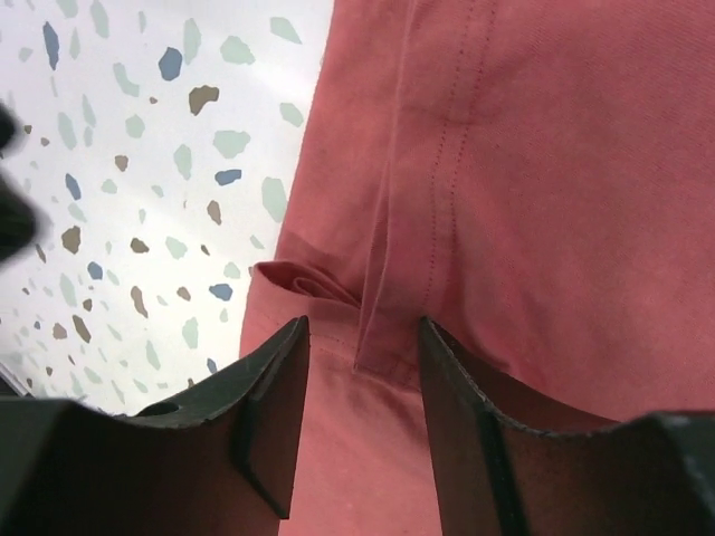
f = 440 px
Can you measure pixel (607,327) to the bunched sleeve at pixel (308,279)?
10.1 cm
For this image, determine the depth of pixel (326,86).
14.7 cm
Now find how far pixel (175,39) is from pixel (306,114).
7.2 cm
